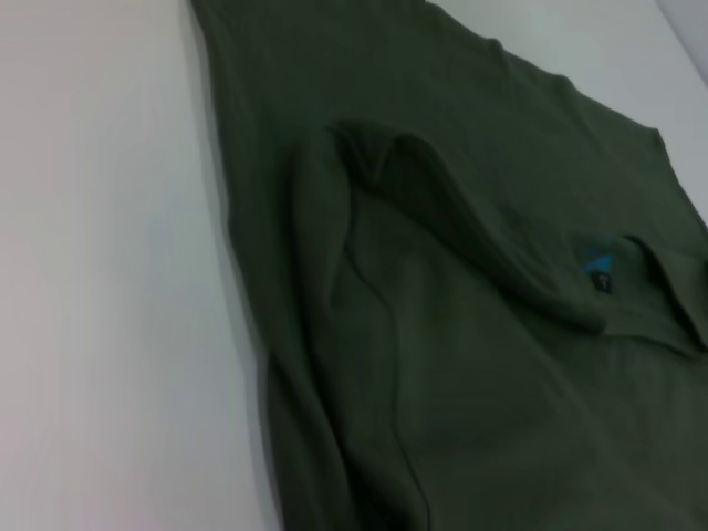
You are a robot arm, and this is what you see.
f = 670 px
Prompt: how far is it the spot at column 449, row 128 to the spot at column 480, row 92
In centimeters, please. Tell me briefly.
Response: I get 7.3 cm.

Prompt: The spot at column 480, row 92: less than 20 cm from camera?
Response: No

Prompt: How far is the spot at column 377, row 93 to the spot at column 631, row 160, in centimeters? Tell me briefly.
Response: 30.4 cm

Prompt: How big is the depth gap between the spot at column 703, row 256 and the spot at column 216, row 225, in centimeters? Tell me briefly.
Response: Looks like 31.1 cm.

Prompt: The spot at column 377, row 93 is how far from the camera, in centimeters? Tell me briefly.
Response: Looks like 37.5 cm.

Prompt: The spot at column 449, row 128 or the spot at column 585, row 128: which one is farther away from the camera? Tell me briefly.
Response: The spot at column 585, row 128 is further away.

